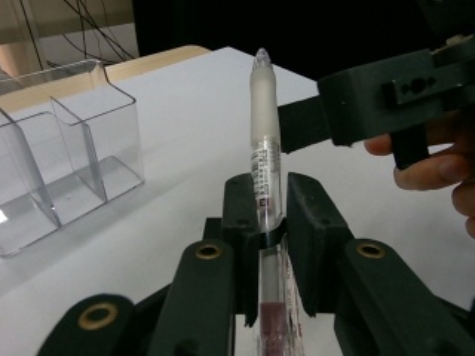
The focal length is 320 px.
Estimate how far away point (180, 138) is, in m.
0.370
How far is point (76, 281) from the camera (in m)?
0.225
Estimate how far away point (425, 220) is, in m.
0.307
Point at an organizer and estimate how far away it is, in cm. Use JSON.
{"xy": [34, 143], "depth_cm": 20.6}
